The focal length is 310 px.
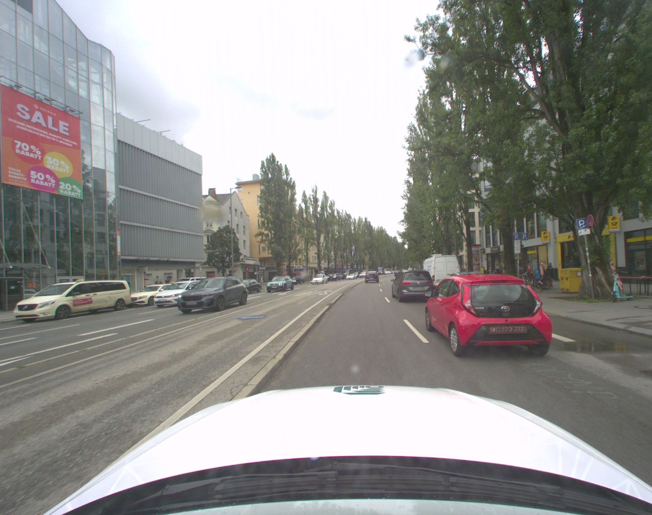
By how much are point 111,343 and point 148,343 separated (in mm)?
1028

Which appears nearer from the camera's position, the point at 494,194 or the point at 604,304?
the point at 604,304

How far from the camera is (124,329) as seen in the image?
10.4m

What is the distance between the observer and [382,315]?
1038 centimetres

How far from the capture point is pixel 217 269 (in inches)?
2270

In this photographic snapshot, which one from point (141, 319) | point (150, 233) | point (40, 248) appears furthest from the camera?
point (150, 233)

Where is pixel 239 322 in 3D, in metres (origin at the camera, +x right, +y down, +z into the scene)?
(-2.49, 1.90, 9.24)

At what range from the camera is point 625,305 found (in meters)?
9.64

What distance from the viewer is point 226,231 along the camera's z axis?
5957cm

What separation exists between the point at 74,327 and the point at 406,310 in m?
12.2

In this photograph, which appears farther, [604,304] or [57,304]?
[57,304]

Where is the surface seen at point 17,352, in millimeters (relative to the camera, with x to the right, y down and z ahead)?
(-6832, 2132, 7491)

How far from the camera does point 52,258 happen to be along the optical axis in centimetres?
2610

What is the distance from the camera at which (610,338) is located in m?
5.85

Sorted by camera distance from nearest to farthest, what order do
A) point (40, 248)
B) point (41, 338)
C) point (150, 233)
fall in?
point (41, 338) → point (40, 248) → point (150, 233)

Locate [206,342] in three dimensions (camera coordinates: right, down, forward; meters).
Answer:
(-2.46, 1.77, 6.63)

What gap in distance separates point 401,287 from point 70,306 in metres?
16.8

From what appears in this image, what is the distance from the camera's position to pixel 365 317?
32.8 ft

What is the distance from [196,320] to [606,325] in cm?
1184

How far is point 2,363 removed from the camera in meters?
6.53

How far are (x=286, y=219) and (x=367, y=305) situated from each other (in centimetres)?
4947

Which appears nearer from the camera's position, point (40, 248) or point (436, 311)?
point (436, 311)

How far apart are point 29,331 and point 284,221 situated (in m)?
51.4
